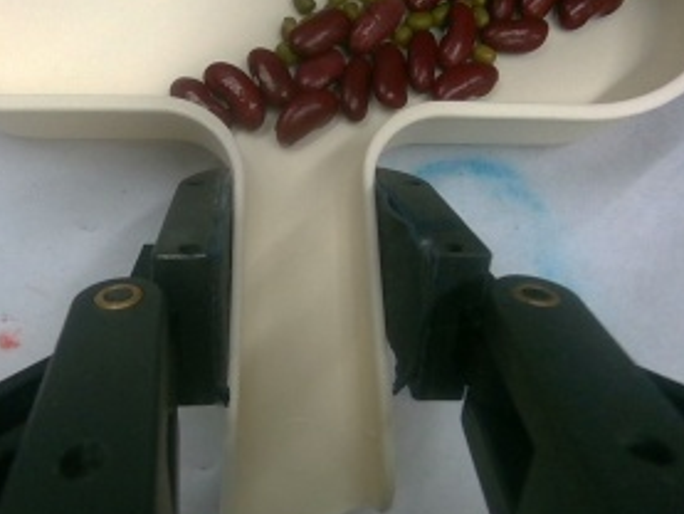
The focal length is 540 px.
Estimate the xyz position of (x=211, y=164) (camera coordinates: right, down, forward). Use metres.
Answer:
(-0.027, -0.019, 0.108)

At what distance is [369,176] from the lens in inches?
4.02

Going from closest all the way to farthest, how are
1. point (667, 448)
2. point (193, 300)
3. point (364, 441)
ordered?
point (667, 448), point (193, 300), point (364, 441)

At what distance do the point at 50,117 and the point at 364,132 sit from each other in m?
0.061

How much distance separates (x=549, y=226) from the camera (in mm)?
125

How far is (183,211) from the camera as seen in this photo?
8.5cm

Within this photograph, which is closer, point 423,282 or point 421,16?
point 423,282

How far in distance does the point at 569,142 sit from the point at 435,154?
0.032 m

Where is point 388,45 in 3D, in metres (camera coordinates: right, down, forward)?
(0.010, -0.045, 0.115)

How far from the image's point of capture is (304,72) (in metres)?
0.109

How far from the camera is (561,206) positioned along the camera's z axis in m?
0.126

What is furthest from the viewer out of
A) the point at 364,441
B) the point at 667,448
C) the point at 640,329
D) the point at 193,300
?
the point at 640,329

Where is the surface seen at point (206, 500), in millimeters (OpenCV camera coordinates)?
(-25, 45, 96)

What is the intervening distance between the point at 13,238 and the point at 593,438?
0.110 metres

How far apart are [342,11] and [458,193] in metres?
0.047

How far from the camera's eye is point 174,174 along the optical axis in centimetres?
11.1

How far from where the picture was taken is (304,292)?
0.342 feet

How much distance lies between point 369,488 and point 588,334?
5.0 cm

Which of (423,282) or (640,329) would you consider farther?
(640,329)

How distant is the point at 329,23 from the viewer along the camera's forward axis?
0.111 metres

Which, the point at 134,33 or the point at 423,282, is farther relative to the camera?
the point at 134,33

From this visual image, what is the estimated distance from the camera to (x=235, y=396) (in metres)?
0.094

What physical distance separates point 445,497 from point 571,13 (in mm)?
108
